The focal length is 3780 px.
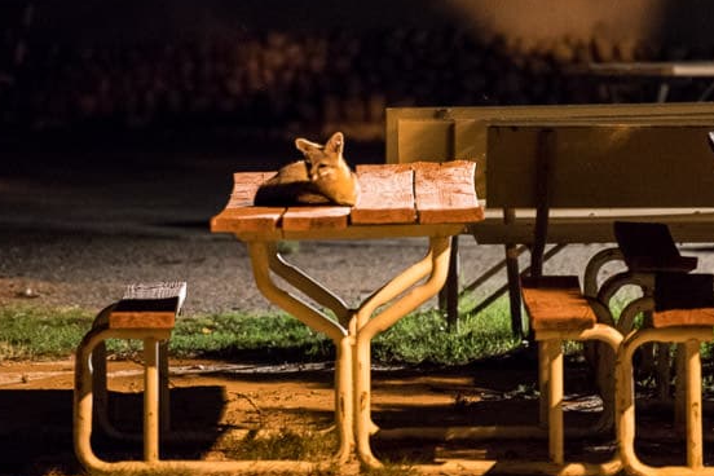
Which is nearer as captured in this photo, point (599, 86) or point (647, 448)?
point (647, 448)

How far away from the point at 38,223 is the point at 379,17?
1766 cm

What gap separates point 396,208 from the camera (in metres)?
9.32

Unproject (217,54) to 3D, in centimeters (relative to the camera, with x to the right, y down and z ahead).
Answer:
(-142, -187, 3859)

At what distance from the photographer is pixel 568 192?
12.1 metres

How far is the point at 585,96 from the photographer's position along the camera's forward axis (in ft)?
124

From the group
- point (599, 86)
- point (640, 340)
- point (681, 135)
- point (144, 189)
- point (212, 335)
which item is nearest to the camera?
point (640, 340)

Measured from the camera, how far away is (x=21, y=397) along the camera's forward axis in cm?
1214

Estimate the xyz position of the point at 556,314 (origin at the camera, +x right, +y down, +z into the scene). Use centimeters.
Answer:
(51, 20, 961)

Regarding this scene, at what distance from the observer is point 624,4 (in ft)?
130

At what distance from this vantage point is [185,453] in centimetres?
1066

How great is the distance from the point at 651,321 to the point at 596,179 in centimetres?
146

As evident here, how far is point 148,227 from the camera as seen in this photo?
22.1 meters

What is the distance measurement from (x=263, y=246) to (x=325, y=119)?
27749 millimetres

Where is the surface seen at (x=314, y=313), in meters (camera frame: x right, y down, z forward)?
(-0.11, 0.20, 9.99)

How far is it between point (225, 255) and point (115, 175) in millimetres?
9658

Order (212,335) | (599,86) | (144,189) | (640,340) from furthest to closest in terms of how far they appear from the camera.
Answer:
1. (599,86)
2. (144,189)
3. (212,335)
4. (640,340)

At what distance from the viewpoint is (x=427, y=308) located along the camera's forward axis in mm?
15690

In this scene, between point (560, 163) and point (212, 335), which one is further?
point (212, 335)

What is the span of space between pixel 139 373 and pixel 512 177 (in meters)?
1.77

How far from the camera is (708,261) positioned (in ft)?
61.6

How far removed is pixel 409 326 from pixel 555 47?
959 inches

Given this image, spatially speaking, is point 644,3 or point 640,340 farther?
point 644,3
